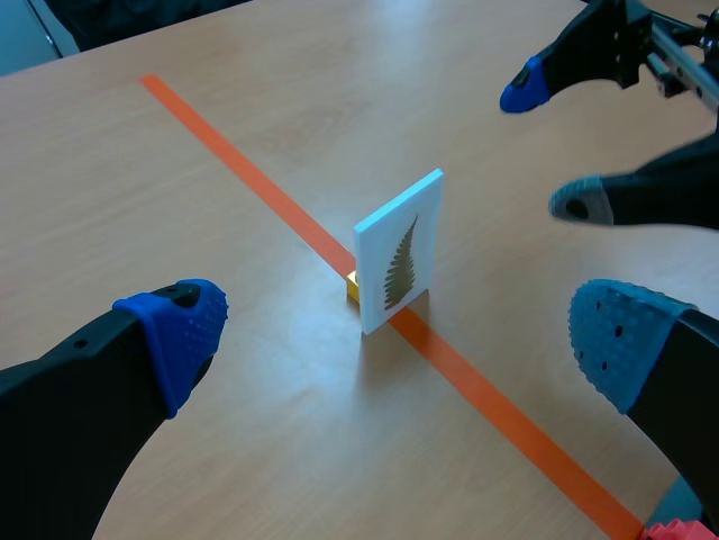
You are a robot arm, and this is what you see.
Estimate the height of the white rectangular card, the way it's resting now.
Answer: 9.6 cm
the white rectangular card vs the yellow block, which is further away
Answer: The yellow block
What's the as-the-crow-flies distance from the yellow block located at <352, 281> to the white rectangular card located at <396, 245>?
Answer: 6.1 cm
